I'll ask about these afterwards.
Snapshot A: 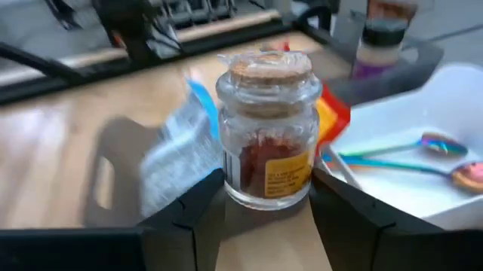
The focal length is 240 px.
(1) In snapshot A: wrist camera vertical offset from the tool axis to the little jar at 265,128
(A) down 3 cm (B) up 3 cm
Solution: B
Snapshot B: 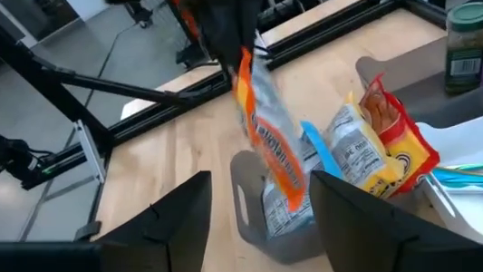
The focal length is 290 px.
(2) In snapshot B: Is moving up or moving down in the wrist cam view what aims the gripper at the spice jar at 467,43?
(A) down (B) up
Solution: B
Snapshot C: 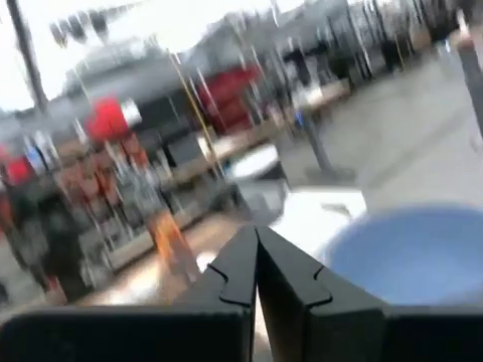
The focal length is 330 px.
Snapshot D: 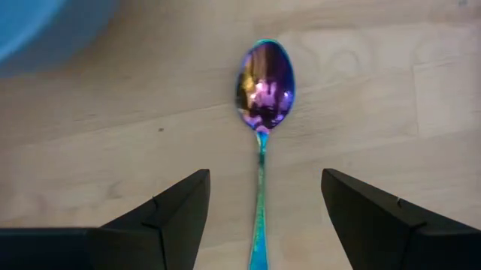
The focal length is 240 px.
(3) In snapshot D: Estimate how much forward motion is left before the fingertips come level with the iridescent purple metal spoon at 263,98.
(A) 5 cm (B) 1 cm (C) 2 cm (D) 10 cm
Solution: A
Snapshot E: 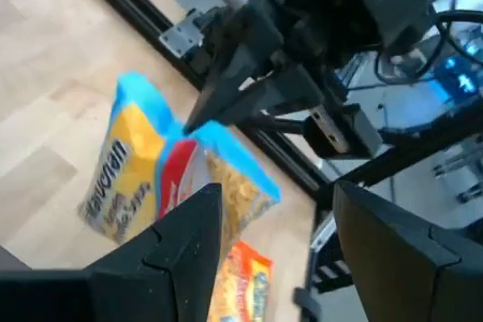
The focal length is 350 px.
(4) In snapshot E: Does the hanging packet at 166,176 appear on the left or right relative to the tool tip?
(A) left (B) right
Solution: A
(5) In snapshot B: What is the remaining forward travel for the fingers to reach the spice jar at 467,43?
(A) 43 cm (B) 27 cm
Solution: B
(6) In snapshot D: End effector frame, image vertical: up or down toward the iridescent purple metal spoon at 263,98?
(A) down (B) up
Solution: B
